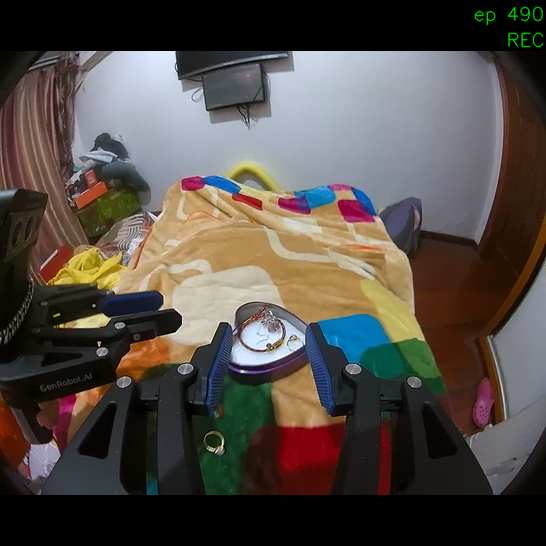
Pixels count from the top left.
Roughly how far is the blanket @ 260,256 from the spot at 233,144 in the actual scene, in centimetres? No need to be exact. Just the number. 121
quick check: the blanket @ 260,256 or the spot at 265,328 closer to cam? spot at 265,328
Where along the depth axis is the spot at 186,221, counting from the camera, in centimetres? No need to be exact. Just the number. 59
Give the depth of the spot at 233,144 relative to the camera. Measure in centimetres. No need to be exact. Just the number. 120
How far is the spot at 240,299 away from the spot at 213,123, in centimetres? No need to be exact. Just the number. 136
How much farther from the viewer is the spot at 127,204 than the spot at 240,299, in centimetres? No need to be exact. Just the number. 110
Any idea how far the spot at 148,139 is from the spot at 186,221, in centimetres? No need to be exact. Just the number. 128
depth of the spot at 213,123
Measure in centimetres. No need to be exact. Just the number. 110
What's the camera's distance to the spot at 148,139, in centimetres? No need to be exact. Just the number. 119
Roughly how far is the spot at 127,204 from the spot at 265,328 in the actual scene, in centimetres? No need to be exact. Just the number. 177
